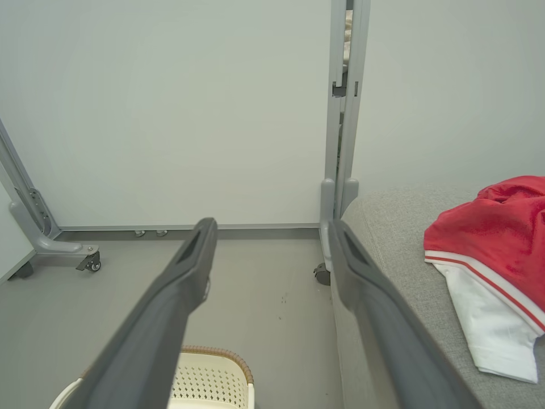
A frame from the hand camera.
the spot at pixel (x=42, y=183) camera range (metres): 0.885
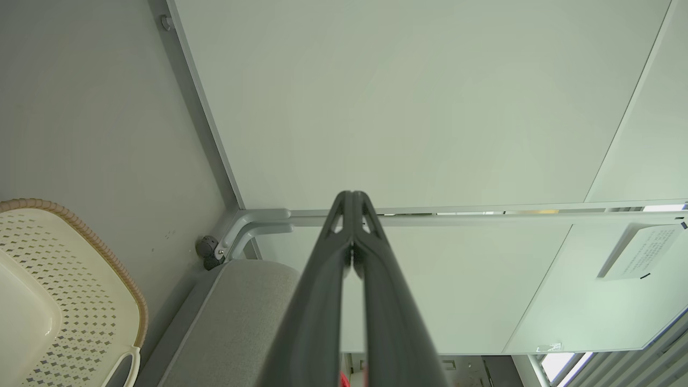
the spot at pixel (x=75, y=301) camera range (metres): 0.397
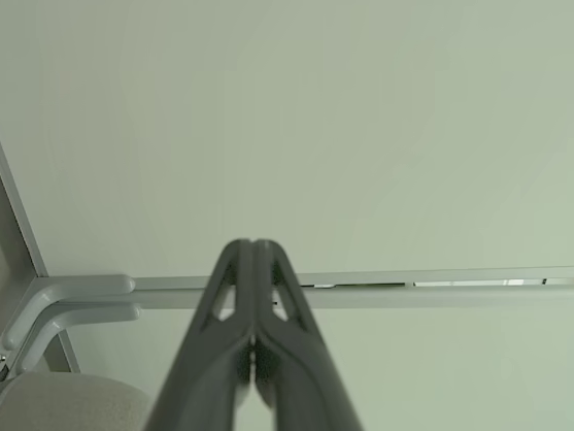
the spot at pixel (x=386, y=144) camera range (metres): 0.775
